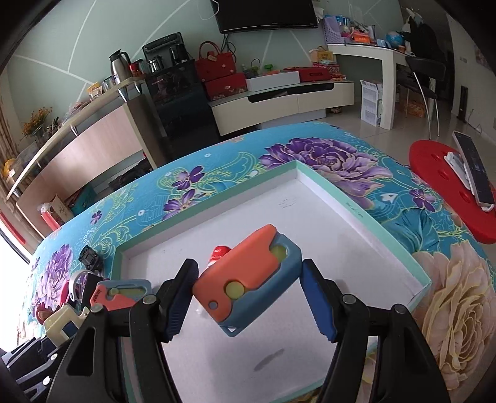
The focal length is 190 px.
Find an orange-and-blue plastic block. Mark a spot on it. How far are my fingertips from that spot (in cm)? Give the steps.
Where the fingertips would meet: pixel (248, 265), depth ≈ 12.9 cm
Orange-and-blue plastic block: pixel (248, 280), depth ≈ 10.1 cm
Forward = object depth - fingertip depth = 10.1 - 12.9 = -2.8 cm
Right of the fingertips ≈ -0.1 cm
Down from the fingertips ≈ 0.1 cm
Total distance = sqrt(forward^2 + right^2 + down^2) = sqrt((-2.8)^2 + (-0.1)^2 + 0.1^2) = 2.8 cm
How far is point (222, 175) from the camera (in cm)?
31.9
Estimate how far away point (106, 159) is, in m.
1.157
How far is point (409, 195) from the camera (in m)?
0.191
